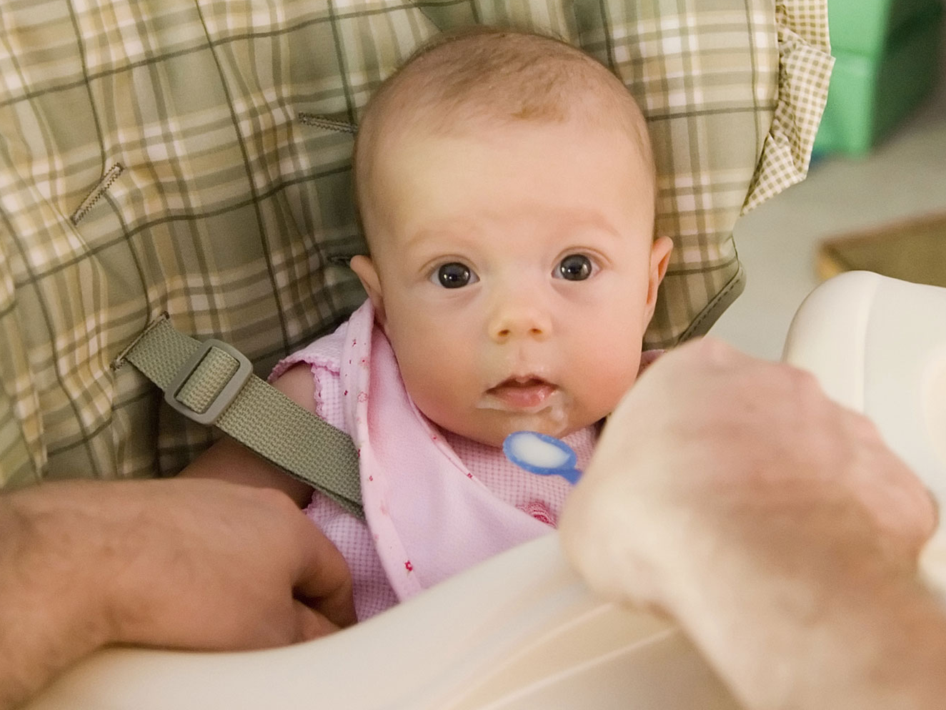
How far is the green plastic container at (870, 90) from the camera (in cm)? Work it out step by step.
Opposite edges: (940, 2), (815, 159)
Physical span ≈ 41.3 cm
Span in the image = √((940 − 815)² + (159 − 2)²) = 201 px
Focal length ≈ 1100 px
Distance = focal length × physical span ÷ span in the image = 1100 × 41.3 ÷ 201 = 226.0 cm
